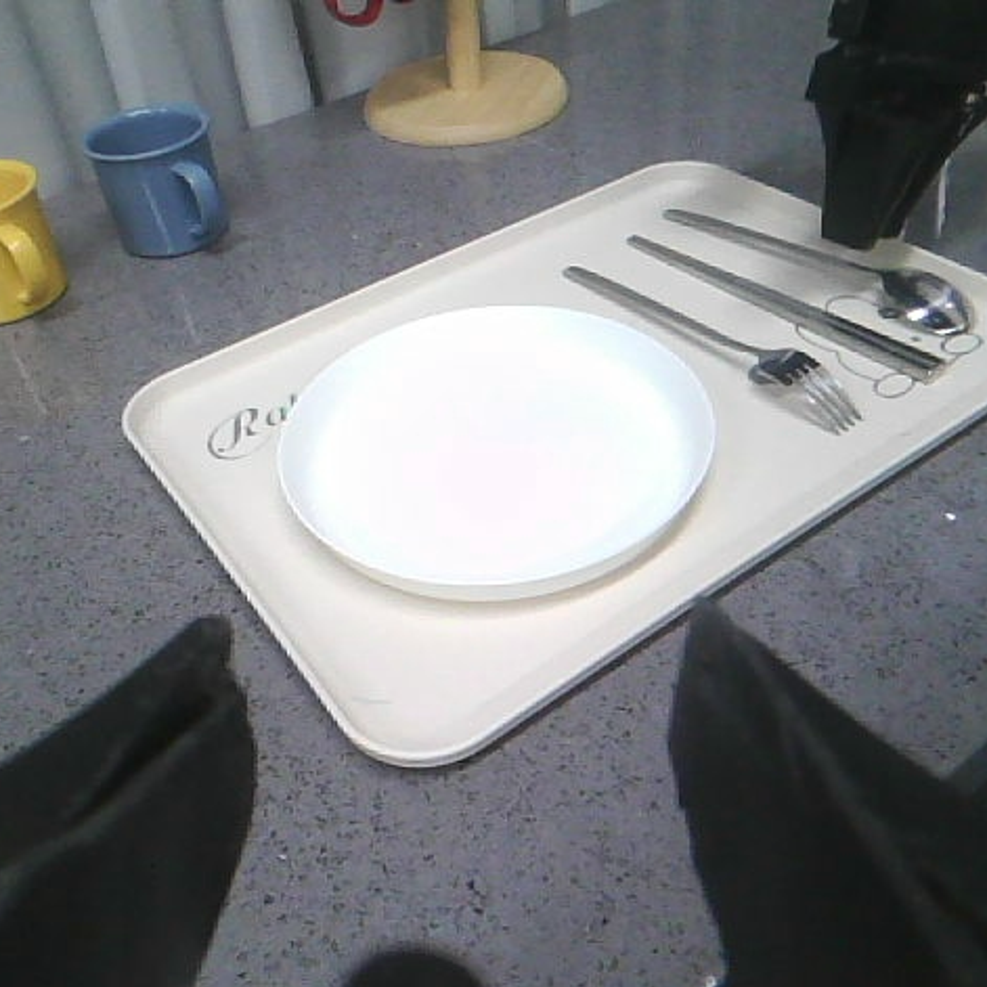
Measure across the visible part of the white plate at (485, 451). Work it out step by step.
Physical span ≈ 18.0 cm
Opposite edges: (279, 452), (711, 452)
Span in pixels = 711 − 279 = 432 px
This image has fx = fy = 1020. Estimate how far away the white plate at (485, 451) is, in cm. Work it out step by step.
Distance = focal length × physical span ÷ span in pixels = 1020 × 18.0 ÷ 432 = 42.5 cm
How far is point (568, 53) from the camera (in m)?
0.828
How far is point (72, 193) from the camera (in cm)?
71.5
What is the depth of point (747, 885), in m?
0.095
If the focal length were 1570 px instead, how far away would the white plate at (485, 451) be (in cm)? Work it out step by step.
Distance = focal length × physical span ÷ span in pixels = 1570 × 18.0 ÷ 432 = 65.4 cm
